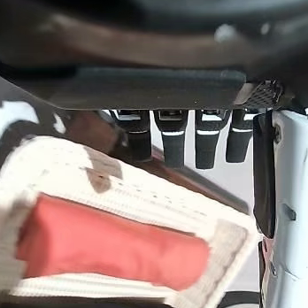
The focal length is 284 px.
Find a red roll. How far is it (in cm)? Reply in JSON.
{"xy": [111, 242], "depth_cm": 29.3}
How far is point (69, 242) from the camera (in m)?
0.270
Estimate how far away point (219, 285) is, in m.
0.407
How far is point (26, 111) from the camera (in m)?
0.532
